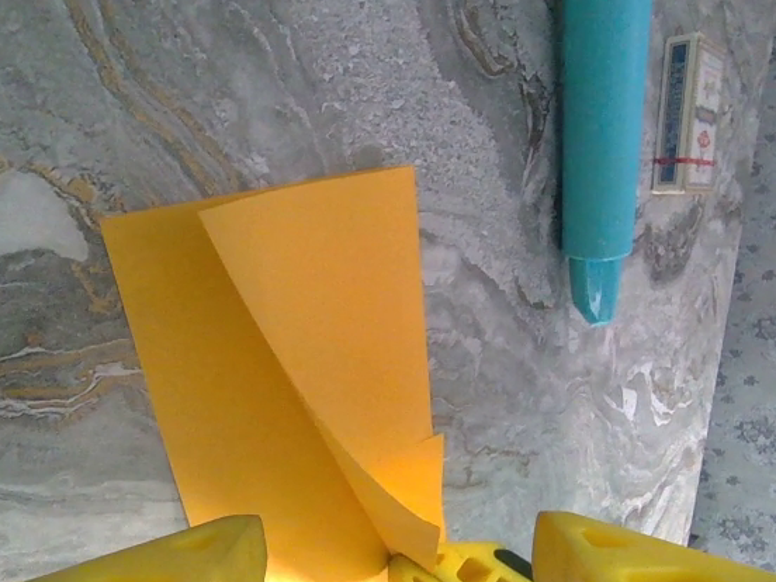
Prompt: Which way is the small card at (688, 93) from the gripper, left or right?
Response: Right

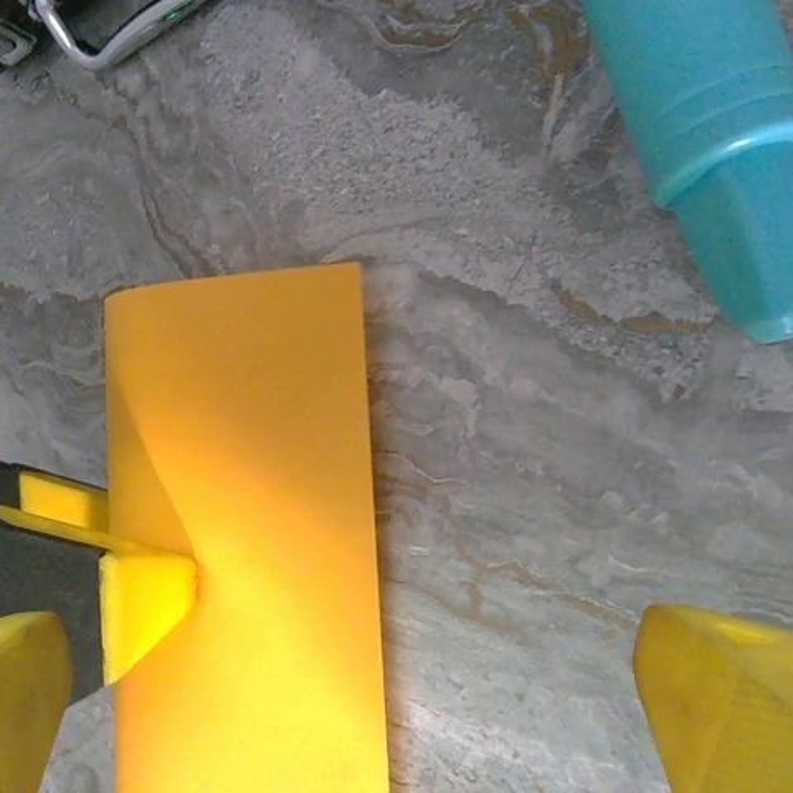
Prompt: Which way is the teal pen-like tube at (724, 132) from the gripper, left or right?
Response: Right

